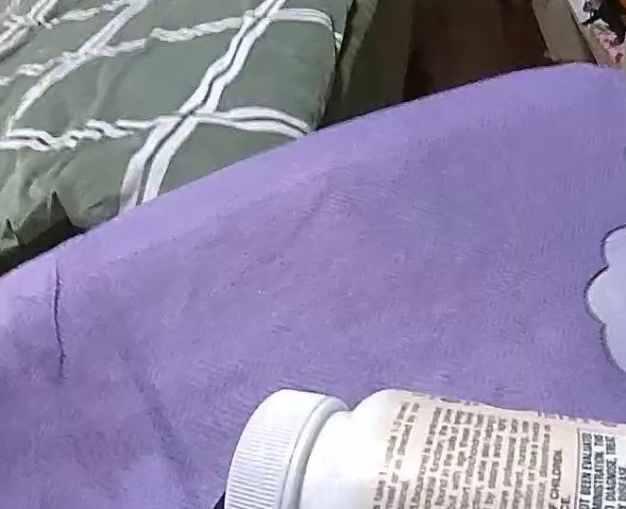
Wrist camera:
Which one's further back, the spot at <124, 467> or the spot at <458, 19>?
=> spot at <458, 19>
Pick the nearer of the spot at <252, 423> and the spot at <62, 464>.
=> spot at <252, 423>
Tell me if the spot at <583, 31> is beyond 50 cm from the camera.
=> Yes
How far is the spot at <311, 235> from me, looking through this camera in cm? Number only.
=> 17.6
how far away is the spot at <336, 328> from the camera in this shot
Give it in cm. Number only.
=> 15.8
